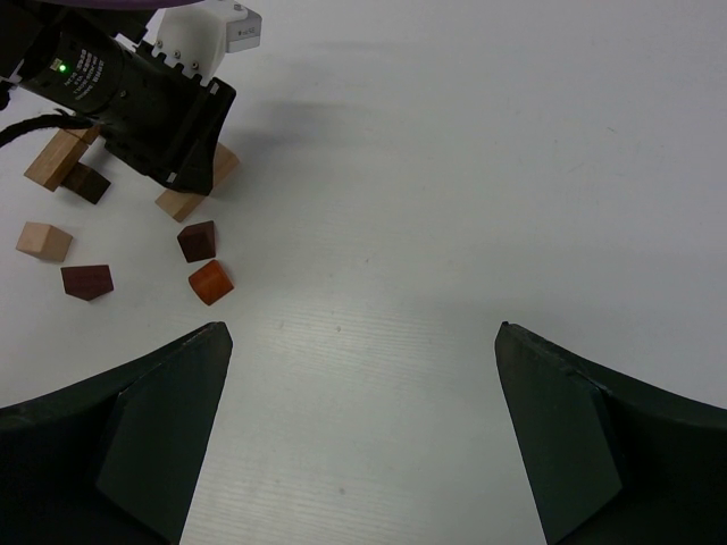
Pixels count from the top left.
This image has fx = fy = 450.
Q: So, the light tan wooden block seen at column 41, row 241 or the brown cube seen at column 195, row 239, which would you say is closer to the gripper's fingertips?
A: the brown cube
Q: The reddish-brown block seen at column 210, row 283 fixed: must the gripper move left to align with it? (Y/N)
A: Y
